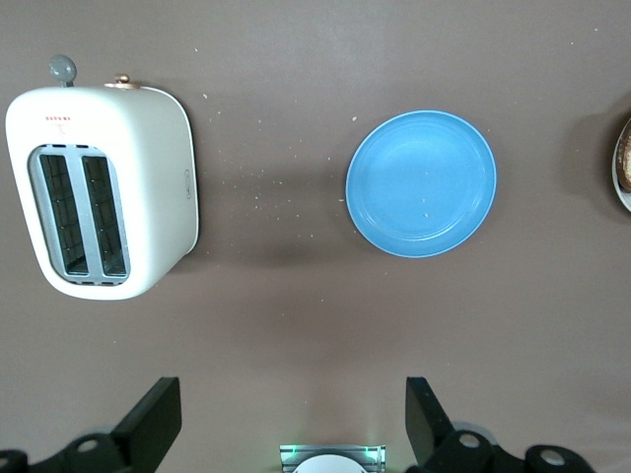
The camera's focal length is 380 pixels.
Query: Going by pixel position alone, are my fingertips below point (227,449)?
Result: No
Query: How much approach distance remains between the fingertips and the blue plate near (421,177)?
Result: 0.365 m
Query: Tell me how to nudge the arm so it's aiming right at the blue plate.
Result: Right 0.149 m and up 0.116 m
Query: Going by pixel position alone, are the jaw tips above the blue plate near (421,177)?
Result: No
